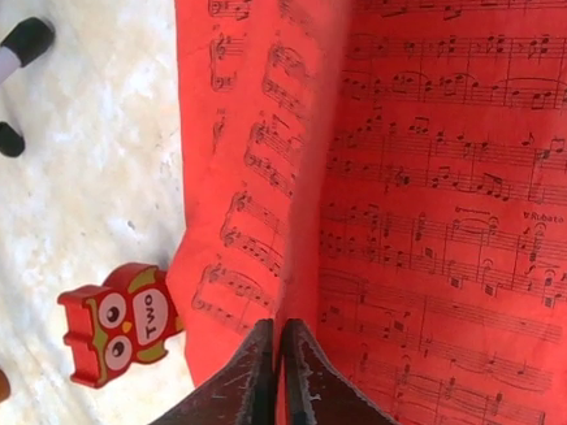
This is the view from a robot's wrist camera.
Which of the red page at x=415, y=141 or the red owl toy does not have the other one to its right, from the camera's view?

the red page

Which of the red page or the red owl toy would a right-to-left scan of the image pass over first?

the red page

